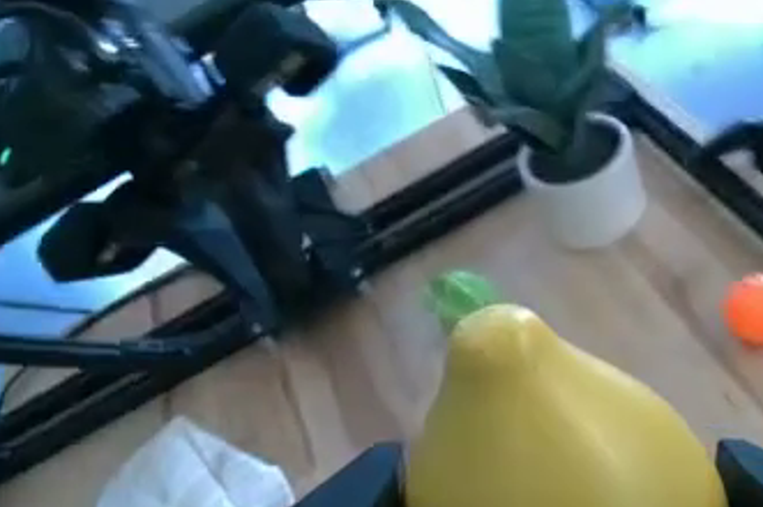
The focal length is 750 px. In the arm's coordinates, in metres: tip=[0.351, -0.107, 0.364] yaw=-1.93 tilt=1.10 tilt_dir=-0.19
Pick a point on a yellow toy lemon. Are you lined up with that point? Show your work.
Yellow toy lemon: at (563, 494)
Spot straight below the gripper: (562, 476)
Gap right in the picture ≈ 0.004 m
Gap up in the picture ≈ -0.014 m
Picture right, in the arm's axes = (cos(yaw), sin(yaw)) = (cos(-1.93), sin(-1.93)) = (-0.352, -0.936)
Picture up, in the arm's axes = (-sin(yaw), cos(yaw)) = (0.936, -0.352)
Move = gap right * picture right + gap up * picture up = 0.004 * (-0.352, -0.936) + (-0.014) * (0.936, -0.352) = (-0.015, 0.001) m
Target = tip + move = (0.351, -0.107) + (-0.015, 0.001) = (0.336, -0.106) m
Length of the move = sqrt((-0.015)^2 + 0.001^2) = 0.015 m
Lined up (within 0.02 m)? 0.015 < 0.02, so yes
